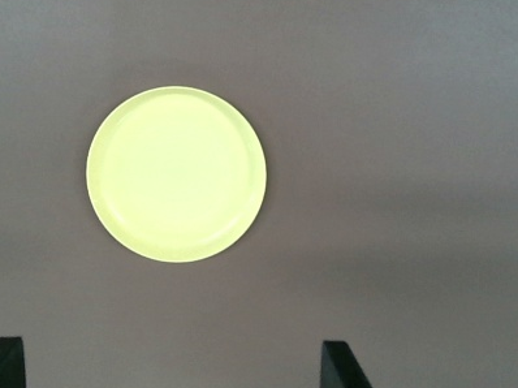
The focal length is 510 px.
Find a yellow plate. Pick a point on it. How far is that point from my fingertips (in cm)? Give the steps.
Where the fingertips would meet: at (178, 353), depth: about 16.4 cm
Yellow plate: at (175, 160), depth: about 52.4 cm
Forward = object depth - fingertip depth = 52.4 - 16.4 = 36.0 cm
Right of the fingertips: about -2.7 cm
Down from the fingertips: about -6.9 cm
Distance = sqrt(forward^2 + right^2 + down^2) = sqrt(36.0^2 + (-2.7)^2 + (-6.9)^2) = 36.8 cm
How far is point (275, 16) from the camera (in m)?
0.50
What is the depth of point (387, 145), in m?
0.52
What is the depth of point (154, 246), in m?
0.54
